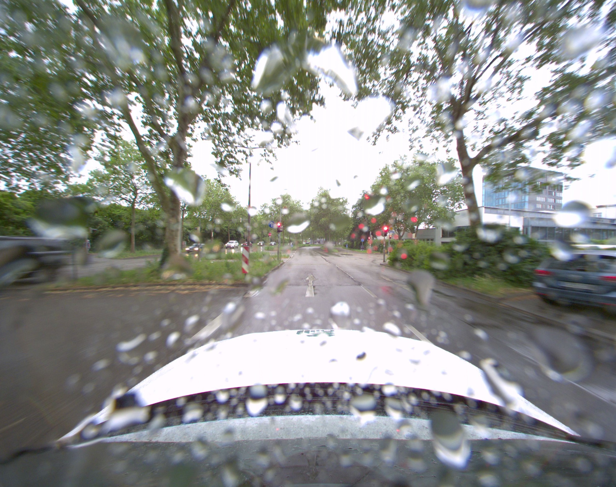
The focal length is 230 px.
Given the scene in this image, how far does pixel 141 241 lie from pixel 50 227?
42.4ft

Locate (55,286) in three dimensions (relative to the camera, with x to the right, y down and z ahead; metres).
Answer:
(-9.25, 1.56, 8.28)

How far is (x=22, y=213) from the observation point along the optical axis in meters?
21.6

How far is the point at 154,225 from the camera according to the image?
1362 inches

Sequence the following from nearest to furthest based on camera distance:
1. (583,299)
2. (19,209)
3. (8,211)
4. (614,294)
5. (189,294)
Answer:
(614,294) < (583,299) < (189,294) < (8,211) < (19,209)

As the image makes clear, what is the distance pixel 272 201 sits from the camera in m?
55.4

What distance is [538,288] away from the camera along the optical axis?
578 centimetres

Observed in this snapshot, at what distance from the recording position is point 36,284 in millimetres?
9060

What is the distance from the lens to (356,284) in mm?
8403

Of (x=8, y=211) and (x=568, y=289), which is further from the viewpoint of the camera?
(x=8, y=211)

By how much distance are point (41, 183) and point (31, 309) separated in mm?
18288

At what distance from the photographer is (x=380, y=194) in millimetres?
45693

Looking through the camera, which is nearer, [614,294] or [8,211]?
[614,294]

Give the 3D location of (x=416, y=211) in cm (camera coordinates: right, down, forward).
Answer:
(2272, -668, 5044)

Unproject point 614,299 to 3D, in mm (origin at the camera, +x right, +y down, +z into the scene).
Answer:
(6194, 1147, 4720)

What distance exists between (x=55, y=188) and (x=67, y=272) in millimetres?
12562

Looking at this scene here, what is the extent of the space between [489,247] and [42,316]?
13282 millimetres

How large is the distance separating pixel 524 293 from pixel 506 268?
1305mm

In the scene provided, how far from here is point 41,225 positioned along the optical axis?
24.0 meters

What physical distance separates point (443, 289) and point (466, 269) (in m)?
2.62

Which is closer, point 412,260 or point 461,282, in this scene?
point 461,282

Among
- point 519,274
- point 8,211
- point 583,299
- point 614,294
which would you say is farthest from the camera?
point 8,211

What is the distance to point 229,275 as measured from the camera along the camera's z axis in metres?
9.41
